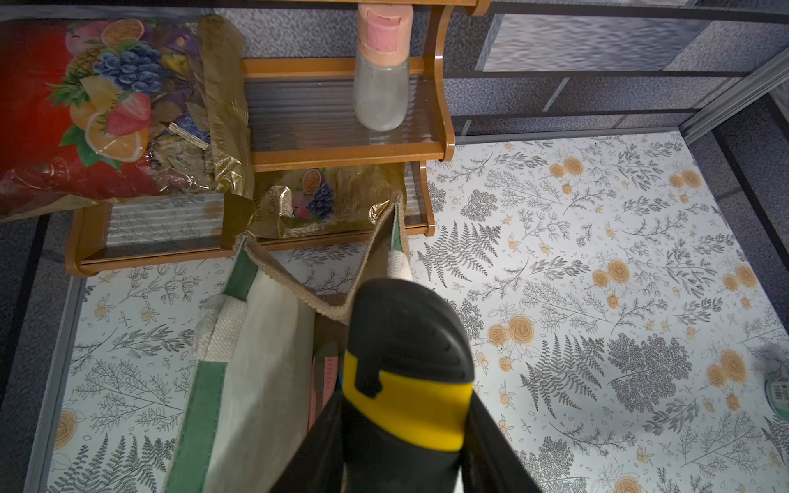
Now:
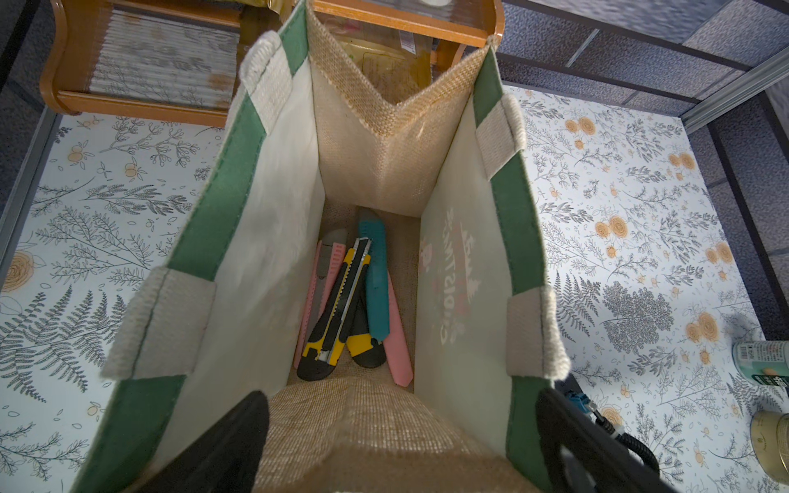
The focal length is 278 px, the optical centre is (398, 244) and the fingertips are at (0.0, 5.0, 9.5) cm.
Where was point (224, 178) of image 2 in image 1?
[188, 442]
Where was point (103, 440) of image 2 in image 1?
out of view
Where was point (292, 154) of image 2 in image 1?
[263, 334]
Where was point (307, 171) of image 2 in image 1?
[285, 325]
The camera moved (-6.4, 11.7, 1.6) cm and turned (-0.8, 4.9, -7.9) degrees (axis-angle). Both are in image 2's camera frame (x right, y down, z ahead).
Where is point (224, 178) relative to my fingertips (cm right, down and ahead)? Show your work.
Same point in image 1: (188, 442)
Lens distortion: small
Corrected for the turn = (188, 442) rotated by (0.8, -4.9, 7.9) degrees = (123, 417)
Disparity in y = 417 - 178 = 239 px
Pixels from centre = 417 - 244 = 173 px
Depth = (focal length * move down - pixels from centre * move ahead) / disparity = (278 * 11.7 - 173 * 1.6) / 239 = (3252.6 - 276.8) / 239 = 2975.8 / 239 = 12.5 cm
Right of the camera ~ -7.9 cm
Down from the camera ~ -2.8 cm
From the fingertips = (right, down, depth) - fingertips = (-7.9, -2.8, 12.5) - (0.0, 5.0, 9.5) = (-7.9, -7.8, 3.0) cm
Is that point where the fingertips would close? no
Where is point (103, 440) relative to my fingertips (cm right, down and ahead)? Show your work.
Same point in image 1: out of view, so can't triangulate
Estimated depth ~ 9.1 cm
Right of the camera ~ -9.7 cm
Down from the camera ~ 6.0 cm
From the fingertips = (right, down, depth) - fingertips = (-9.7, 6.0, 9.1) - (0.0, 5.0, 9.5) = (-9.7, 1.0, -0.4) cm
Is that point where the fingertips would close? no
